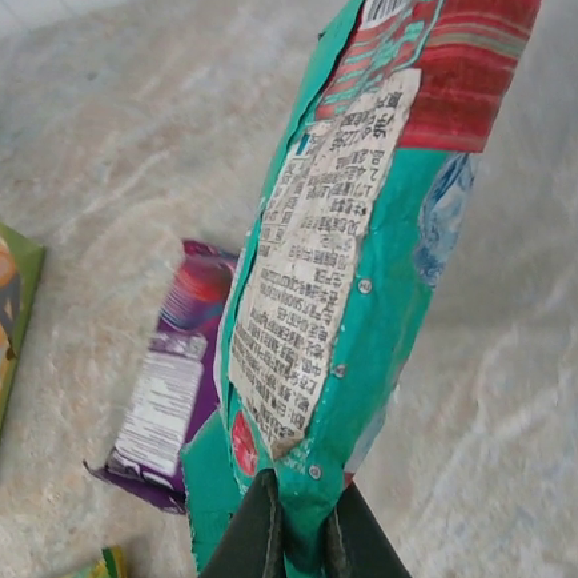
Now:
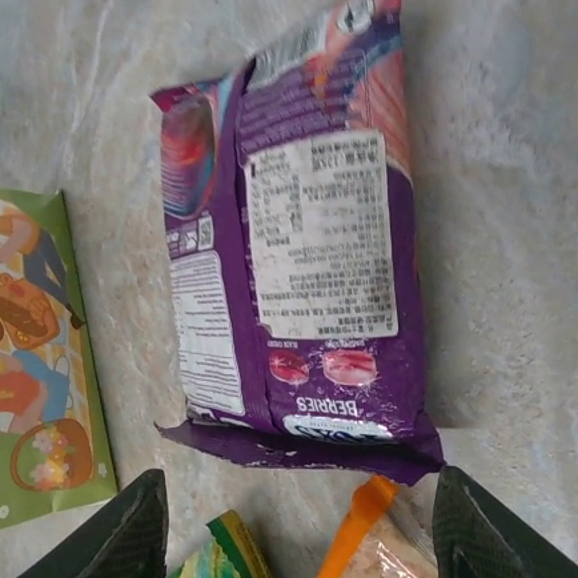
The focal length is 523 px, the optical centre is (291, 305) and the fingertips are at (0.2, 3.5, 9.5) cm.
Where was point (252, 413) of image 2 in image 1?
[181, 476]
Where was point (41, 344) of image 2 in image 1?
out of view
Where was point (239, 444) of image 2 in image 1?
[151, 496]
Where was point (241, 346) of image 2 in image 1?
[193, 429]
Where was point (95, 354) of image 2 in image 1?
[15, 387]
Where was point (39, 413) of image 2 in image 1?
out of view
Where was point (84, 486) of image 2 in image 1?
out of view
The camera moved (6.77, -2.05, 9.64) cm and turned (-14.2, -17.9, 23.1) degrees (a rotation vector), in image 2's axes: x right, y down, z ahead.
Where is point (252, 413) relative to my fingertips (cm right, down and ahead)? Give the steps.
Match in image 1: (181, 476)
Lens distortion: small
Corrected for the turn = (181, 476) rotated by (14.2, 17.9, -23.1) degrees = (391, 339)
Parallax in x = 391 - 252 = 139 px
Pixels from centre = 391 - 291 = 100 px
Depth = (focal length * move right - pixels from centre * move ahead) / parallax = (523 * 6.77 - 100 * 9.64) / 139 = (3540.71 - 964) / 139 = 2576.71 / 139 = 18.5 cm
Right of the camera = (x - centre x) * depth / focal length = (252 - 291) * 18.5 / 523 = -1.4 cm
Down from the camera = (y - centre y) * depth / focal length = (413 - 305) * 18.5 / 523 = 3.8 cm
Offset = (right, down, depth) - fingertips = (-1.4, 3.8, 18.5) - (0.2, 3.5, 9.5) = (-1.6, 0.3, 9.0) cm
Between the fingers? no
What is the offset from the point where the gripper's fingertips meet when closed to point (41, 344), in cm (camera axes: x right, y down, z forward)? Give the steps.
Match in image 1: out of view, so can't triangulate
Estimated depth: about 29.2 cm
Right of the camera = (x - centre x) * depth / focal length = (41 - 291) * 29.2 / 523 = -14.0 cm
Down from the camera = (y - centre y) * depth / focal length = (344 - 305) * 29.2 / 523 = 2.2 cm
Offset = (right, down, depth) - fingertips = (-14.0, 2.2, 29.2) - (0.2, 3.5, 9.5) = (-14.2, -1.3, 19.7) cm
Between the fingers? no
